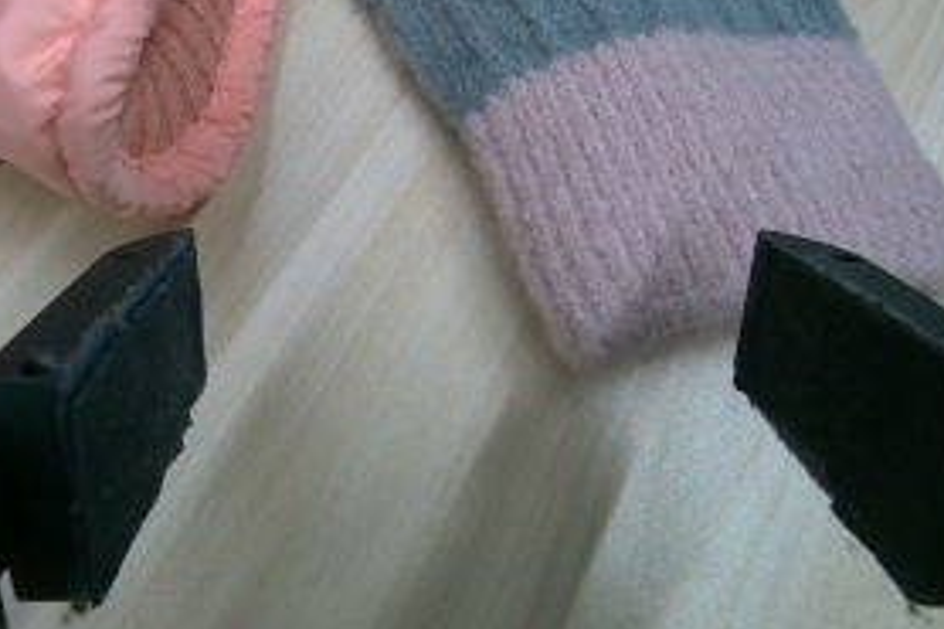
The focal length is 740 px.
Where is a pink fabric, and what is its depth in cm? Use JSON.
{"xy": [680, 141], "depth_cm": 12.9}
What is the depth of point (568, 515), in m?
0.118
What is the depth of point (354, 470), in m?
0.118
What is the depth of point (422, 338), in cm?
12.7
